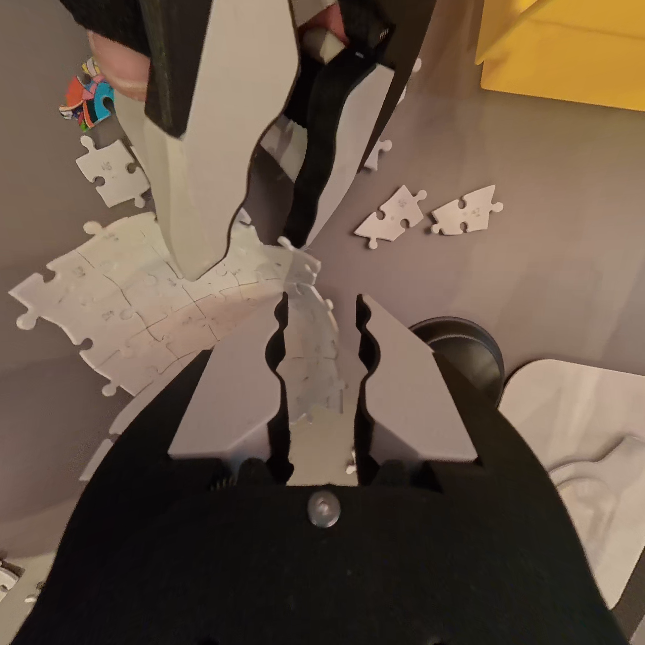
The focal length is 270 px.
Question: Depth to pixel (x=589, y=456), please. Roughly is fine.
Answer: 0.21 metres

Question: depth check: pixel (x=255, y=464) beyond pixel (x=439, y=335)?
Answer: no

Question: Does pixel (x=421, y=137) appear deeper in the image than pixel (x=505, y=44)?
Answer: yes

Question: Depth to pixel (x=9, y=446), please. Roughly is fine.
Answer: 0.17 metres

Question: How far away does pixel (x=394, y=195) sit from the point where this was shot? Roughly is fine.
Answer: 0.16 metres

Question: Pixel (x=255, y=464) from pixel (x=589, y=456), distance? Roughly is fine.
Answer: 0.27 metres

